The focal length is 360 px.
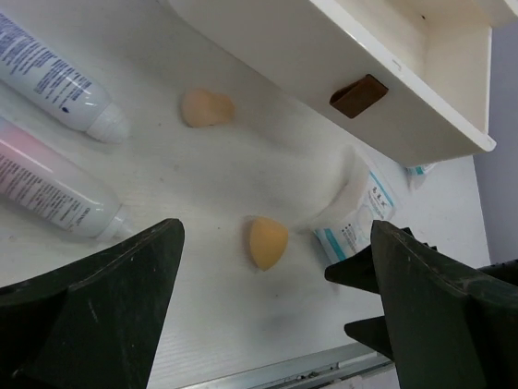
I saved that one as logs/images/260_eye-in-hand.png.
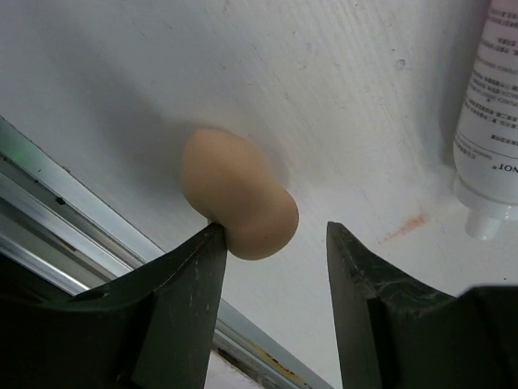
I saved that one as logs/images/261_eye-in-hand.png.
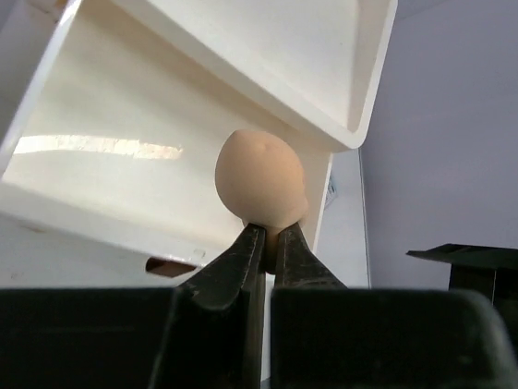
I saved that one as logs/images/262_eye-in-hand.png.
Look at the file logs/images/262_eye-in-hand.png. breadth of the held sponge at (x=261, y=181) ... 4.0 cm
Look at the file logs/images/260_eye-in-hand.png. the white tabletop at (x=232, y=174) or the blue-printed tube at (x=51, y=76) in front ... The blue-printed tube
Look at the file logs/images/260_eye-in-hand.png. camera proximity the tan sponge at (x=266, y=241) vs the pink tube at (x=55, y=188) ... The pink tube
